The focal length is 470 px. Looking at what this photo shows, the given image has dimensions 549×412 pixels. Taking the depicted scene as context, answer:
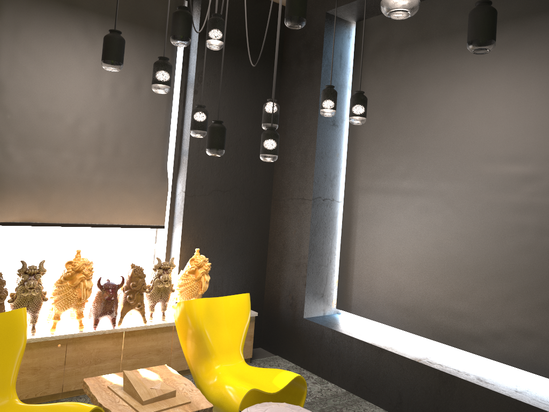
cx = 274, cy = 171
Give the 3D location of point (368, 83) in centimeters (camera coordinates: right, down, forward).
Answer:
(99, -93, 502)

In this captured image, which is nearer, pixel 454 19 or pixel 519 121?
pixel 519 121

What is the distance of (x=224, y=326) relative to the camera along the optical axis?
3810mm

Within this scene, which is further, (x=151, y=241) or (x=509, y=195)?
(x=151, y=241)

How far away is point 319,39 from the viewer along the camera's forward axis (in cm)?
505

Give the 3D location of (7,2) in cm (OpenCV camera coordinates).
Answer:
(-223, -141, 397)

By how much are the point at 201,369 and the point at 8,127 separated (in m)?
2.54

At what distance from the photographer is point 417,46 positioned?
457cm

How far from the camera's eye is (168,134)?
16.2ft

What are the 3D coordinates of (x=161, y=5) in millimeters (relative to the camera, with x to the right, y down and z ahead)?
(-1151, -1698, 4837)

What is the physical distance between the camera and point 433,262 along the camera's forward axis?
422 cm

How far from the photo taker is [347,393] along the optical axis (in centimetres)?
426

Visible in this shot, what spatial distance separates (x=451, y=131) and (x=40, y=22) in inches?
147

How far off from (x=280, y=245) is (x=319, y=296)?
69 cm

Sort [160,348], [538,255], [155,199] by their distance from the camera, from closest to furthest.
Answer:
[538,255] → [160,348] → [155,199]

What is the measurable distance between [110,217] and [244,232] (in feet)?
4.70

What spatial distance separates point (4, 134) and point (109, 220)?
3.87ft

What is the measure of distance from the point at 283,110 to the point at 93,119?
6.78 feet

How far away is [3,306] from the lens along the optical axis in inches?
136

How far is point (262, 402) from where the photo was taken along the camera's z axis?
146 inches

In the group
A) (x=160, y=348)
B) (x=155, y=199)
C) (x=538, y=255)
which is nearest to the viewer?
(x=538, y=255)

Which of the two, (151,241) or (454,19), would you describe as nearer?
(454,19)

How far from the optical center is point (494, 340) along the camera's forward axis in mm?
3737
